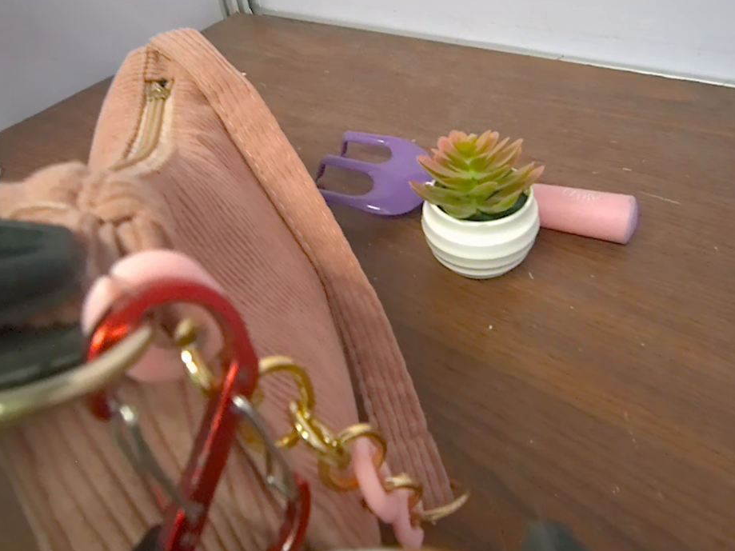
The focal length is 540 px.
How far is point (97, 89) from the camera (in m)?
0.685
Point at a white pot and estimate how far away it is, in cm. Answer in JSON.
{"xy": [479, 250], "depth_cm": 28.8}
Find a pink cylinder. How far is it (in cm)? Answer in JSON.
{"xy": [591, 213], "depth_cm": 31.3}
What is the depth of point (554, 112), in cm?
45.2
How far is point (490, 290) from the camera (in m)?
0.308
